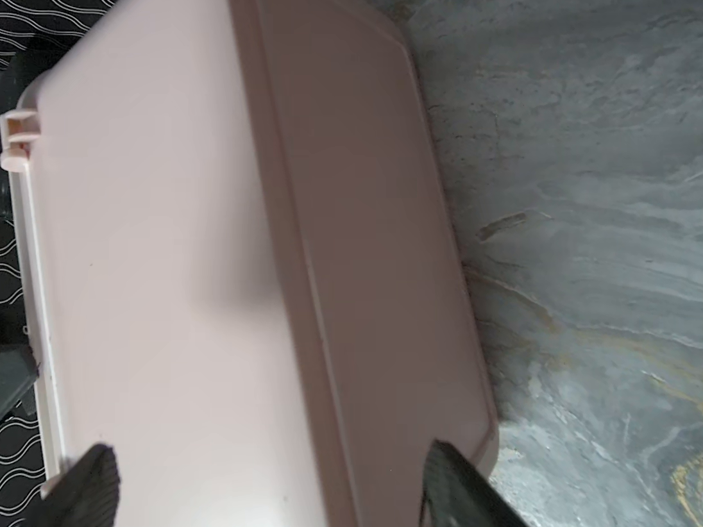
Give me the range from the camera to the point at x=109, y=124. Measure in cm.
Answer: 13.8
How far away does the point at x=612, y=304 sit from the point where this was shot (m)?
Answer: 0.201
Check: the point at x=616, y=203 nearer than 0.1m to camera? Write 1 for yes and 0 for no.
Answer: 0
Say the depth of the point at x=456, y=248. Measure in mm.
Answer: 233
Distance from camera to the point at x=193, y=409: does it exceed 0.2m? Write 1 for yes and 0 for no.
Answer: 0
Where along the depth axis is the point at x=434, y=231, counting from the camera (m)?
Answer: 0.212
